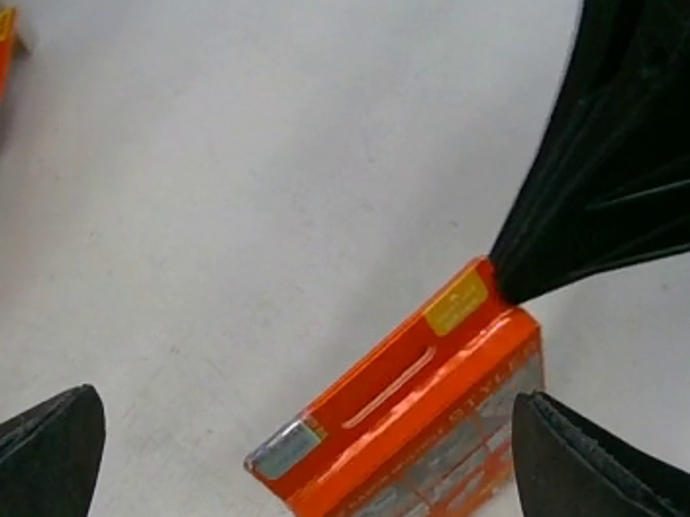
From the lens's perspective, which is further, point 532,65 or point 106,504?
point 532,65

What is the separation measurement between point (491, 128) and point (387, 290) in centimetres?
13.8

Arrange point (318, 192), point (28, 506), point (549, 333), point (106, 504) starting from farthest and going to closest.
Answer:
point (318, 192), point (549, 333), point (106, 504), point (28, 506)

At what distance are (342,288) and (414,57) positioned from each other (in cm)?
18.4

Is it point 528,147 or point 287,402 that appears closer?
point 287,402

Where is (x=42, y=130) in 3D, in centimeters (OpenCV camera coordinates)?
(-20.2, -8.5, 51.7)

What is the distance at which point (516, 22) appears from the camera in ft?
1.835

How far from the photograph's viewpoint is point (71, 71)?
540mm

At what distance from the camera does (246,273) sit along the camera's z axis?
46.5cm

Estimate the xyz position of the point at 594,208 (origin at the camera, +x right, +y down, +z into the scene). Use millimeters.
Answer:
(71, -14, 222)

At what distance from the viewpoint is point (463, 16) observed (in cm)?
56.3

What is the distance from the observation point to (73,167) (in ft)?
1.647

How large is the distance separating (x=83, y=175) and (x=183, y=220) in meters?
0.076

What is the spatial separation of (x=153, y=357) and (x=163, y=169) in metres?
0.130

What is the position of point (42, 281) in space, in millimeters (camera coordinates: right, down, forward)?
(-183, 14, 463)

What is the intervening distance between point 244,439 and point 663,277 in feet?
0.872

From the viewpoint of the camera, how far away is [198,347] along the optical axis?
443 mm

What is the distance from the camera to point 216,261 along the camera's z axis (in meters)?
0.470

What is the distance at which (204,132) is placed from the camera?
51.5 centimetres

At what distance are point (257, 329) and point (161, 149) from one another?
0.145 meters

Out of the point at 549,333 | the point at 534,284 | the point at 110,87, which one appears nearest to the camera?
the point at 534,284

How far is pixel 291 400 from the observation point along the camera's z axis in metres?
0.428

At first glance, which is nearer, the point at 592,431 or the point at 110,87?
the point at 592,431
